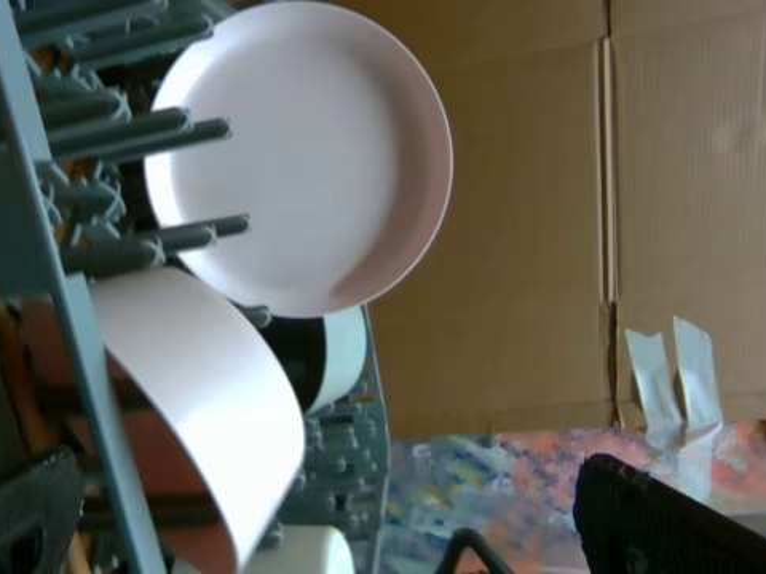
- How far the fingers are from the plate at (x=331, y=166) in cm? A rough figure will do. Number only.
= 26
